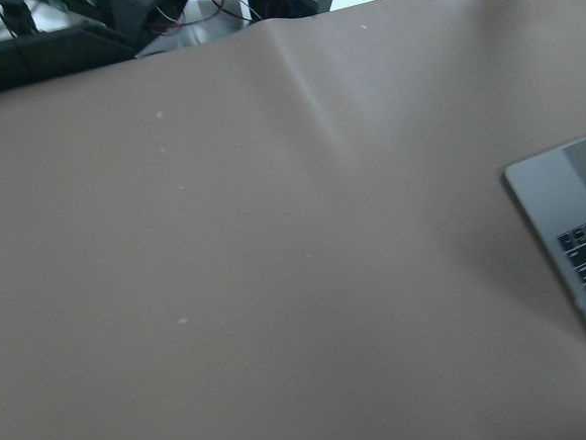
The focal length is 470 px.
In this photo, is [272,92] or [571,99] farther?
[571,99]

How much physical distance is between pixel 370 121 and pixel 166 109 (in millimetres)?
225

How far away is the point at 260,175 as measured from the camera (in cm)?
49.3

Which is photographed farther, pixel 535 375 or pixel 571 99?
pixel 571 99

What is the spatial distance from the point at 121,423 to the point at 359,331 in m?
0.223

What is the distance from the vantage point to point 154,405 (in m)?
0.400

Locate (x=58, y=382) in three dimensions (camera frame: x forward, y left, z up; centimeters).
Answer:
(39.7, 19.9, -13.8)

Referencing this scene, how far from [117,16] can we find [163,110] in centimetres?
13.9

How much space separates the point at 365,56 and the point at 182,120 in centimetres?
23.3

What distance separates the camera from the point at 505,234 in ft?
1.657

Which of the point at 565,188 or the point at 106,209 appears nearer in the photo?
the point at 106,209

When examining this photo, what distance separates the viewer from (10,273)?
0.425 m

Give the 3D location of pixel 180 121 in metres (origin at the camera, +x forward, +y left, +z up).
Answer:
(0.504, 0.120, 0.104)

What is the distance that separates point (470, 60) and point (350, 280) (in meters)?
0.332

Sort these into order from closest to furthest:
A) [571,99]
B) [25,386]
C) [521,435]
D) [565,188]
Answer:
[25,386], [521,435], [565,188], [571,99]

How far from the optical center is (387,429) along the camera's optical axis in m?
0.417

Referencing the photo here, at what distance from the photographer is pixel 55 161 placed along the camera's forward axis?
1.539ft

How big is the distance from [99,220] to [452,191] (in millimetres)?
367

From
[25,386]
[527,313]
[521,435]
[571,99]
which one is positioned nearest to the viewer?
[25,386]

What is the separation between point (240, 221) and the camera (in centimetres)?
47.2

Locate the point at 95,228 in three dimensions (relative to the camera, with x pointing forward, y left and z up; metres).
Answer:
(0.450, 0.188, -0.008)

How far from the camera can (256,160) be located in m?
0.498

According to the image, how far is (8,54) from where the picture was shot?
0.462 metres
